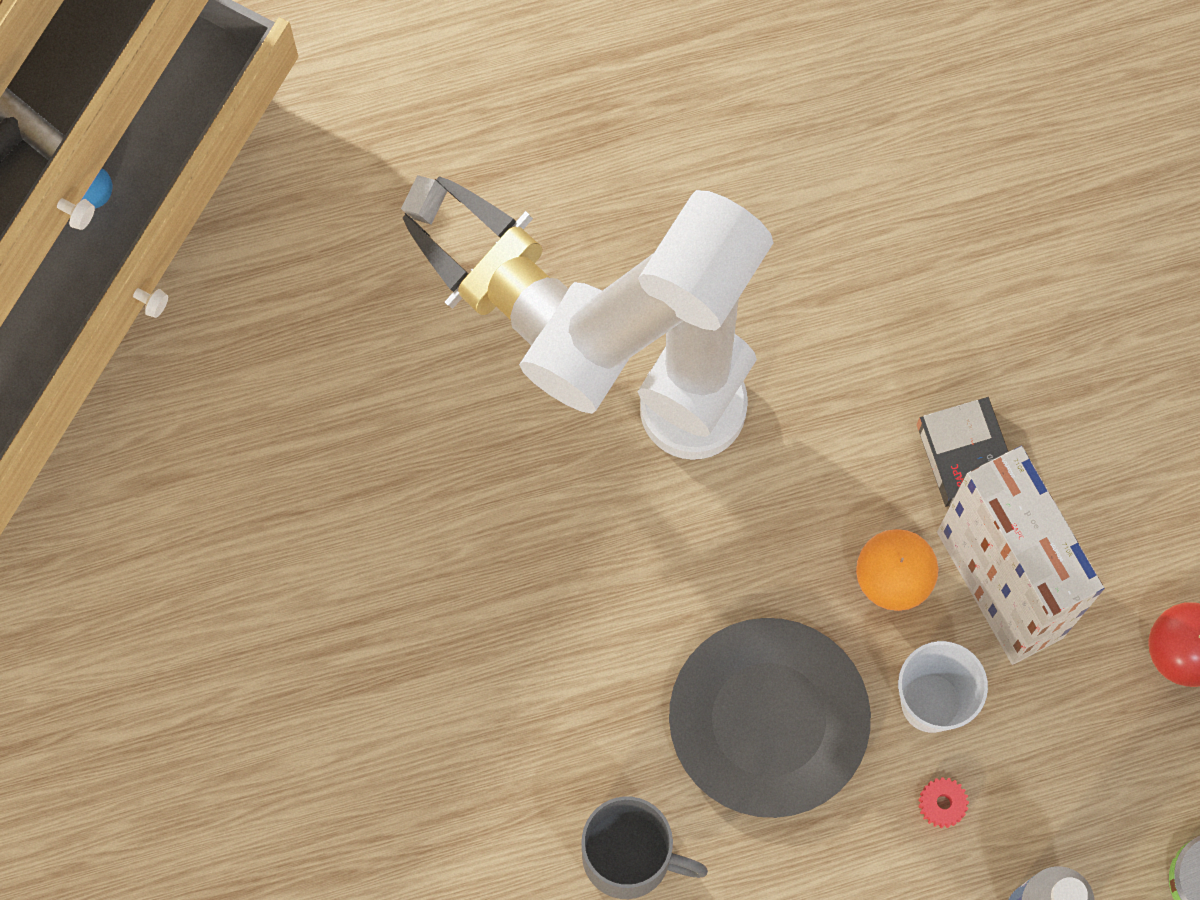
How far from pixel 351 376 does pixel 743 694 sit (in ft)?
1.640

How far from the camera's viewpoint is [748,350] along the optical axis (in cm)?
257.9

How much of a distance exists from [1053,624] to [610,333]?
0.497 metres

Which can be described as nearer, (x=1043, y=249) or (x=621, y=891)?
(x=621, y=891)

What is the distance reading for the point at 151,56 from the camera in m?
2.450

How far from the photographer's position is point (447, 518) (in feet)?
8.784

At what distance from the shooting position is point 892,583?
2.593m

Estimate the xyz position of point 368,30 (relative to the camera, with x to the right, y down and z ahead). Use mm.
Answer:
(-238, -431, 2814)

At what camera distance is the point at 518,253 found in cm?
249.9

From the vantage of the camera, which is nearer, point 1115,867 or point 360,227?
point 1115,867

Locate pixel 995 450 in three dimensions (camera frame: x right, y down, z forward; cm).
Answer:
(38.5, 0.0, 266.7)

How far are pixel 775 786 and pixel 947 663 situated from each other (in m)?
0.201

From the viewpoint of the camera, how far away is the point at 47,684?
2.633 metres

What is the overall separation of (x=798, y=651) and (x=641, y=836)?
0.764 ft

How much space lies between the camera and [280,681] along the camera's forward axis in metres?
2.634

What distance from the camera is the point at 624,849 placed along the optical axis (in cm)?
258.8
